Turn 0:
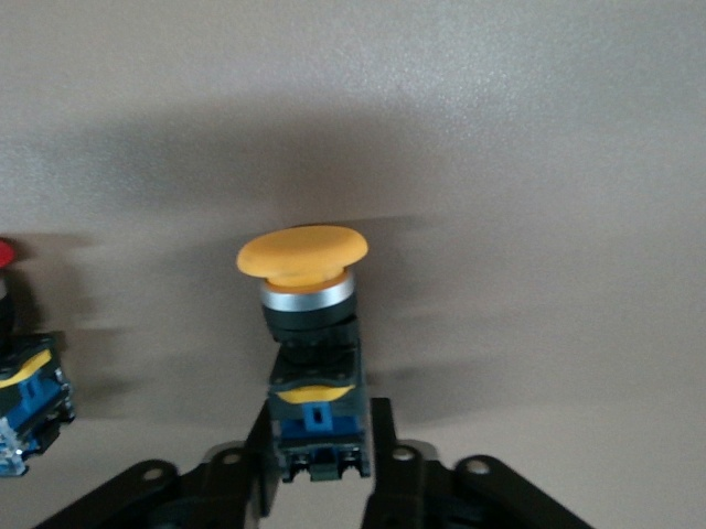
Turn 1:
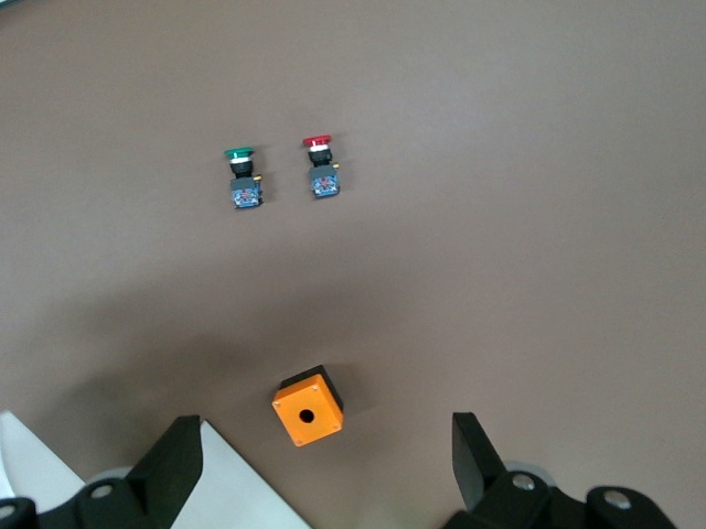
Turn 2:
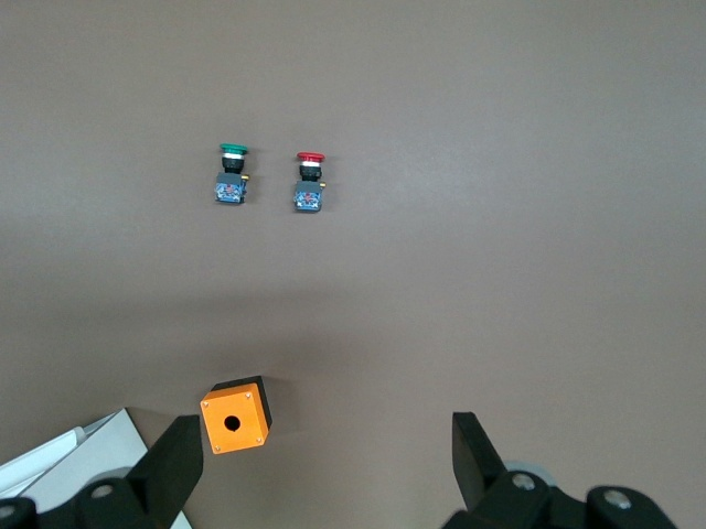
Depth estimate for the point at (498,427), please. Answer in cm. 64.5
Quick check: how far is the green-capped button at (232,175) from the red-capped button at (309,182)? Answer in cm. 10.4
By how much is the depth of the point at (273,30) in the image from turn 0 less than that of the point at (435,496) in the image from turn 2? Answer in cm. 53.2
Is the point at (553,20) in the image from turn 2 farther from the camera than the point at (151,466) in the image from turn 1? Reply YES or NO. YES
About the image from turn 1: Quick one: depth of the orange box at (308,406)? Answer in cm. 59.0
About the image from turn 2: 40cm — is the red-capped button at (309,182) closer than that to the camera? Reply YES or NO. NO
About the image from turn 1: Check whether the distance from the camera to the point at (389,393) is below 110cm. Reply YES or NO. YES
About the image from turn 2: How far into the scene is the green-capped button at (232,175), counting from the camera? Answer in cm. 57.3
